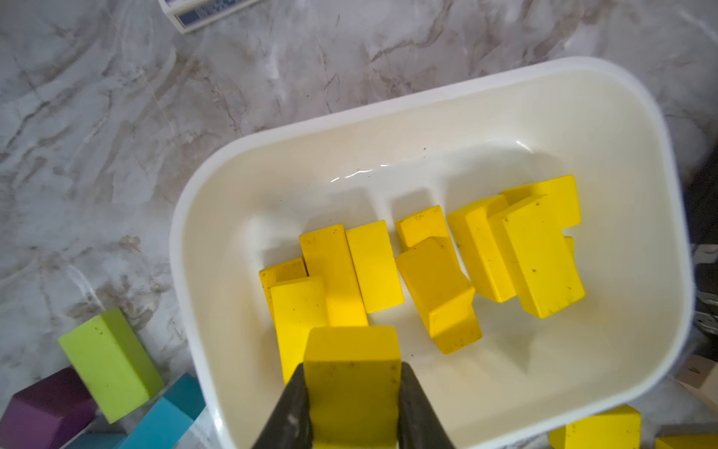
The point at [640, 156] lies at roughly 0.120 m from the camera.
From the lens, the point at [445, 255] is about 0.151 m away.
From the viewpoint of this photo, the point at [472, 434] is 0.128 m away.
